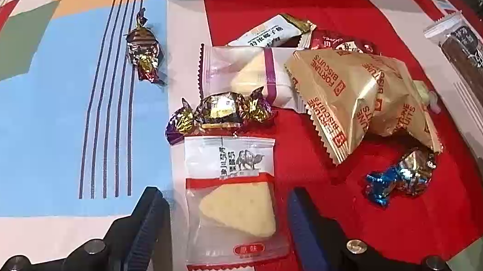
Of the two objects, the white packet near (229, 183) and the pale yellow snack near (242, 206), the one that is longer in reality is the white packet.
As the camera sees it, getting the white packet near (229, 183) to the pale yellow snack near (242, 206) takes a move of 0.6 cm to the right, 0.9 cm down and 0.5 cm back.
